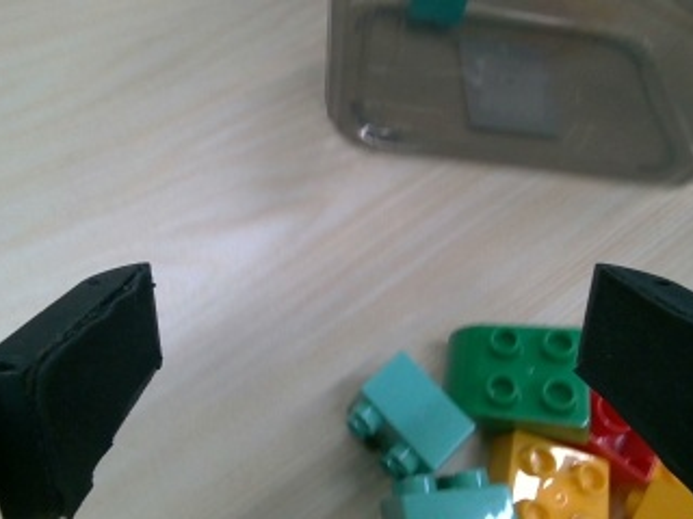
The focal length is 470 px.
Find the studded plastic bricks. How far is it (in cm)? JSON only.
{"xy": [518, 375], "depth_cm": 14.8}
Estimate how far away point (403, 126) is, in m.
0.235
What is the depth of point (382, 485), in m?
0.158
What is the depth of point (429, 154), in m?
0.231
